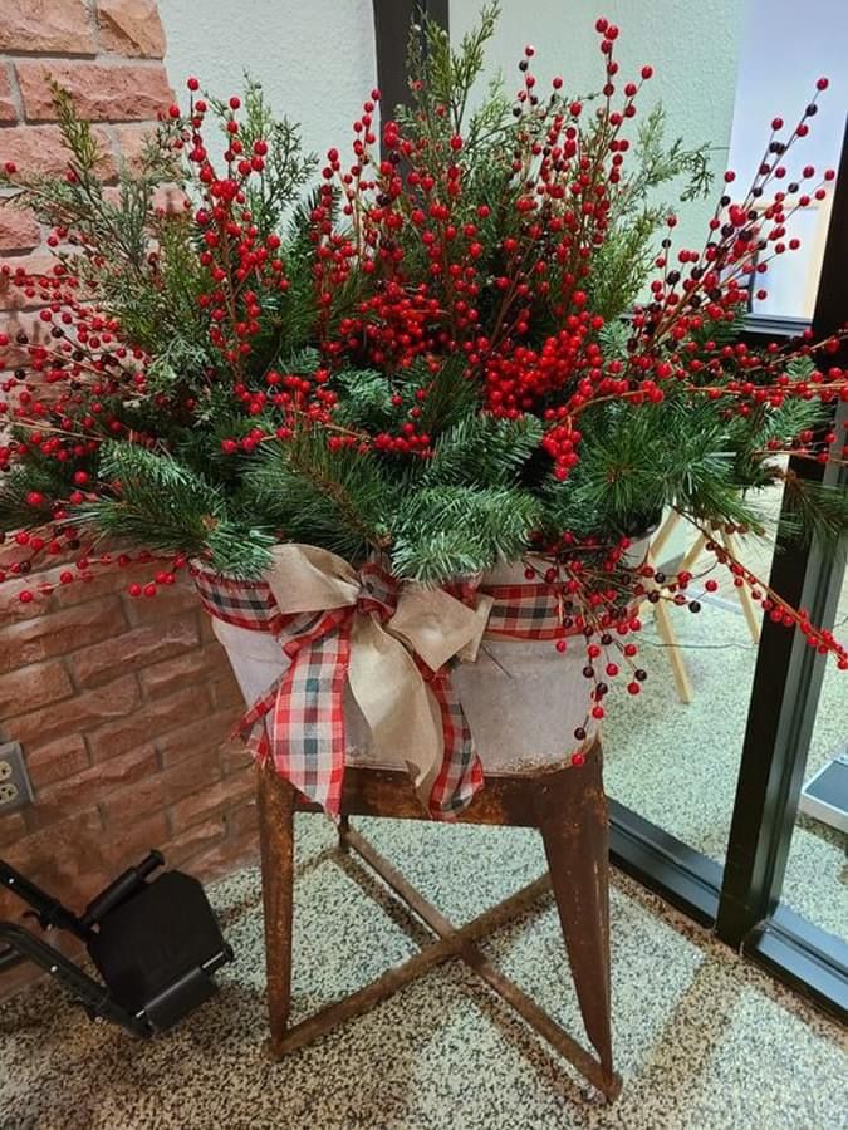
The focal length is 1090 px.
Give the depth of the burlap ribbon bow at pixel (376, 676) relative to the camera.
117.6 centimetres.
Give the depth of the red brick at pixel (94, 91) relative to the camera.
147.8 centimetres.
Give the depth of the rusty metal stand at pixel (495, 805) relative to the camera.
137.7 centimetres.
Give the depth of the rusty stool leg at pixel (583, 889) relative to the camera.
141.9 centimetres.
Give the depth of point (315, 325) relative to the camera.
124.3 centimetres.
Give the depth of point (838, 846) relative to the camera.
202.4 centimetres.
